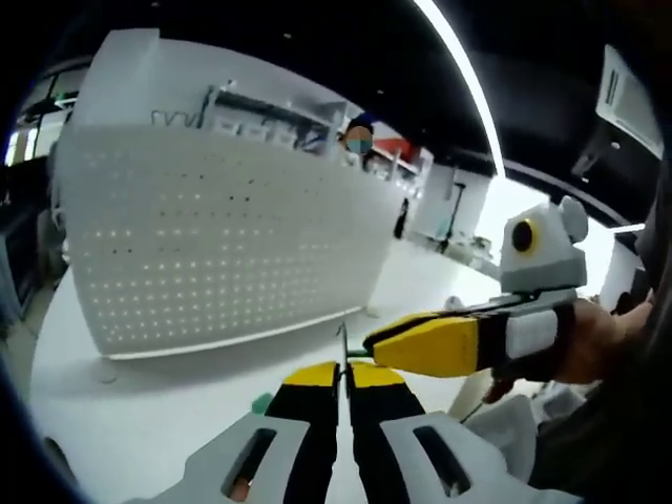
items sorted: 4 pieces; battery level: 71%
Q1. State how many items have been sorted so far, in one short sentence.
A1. 4 pieces have been sorted so far.

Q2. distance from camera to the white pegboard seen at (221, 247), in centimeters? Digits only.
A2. 30.9

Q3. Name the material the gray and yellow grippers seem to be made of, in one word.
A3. Plastic

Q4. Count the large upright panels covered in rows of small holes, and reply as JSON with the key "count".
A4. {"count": 1}

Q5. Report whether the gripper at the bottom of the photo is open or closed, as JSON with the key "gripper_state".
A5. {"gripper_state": "closed"}

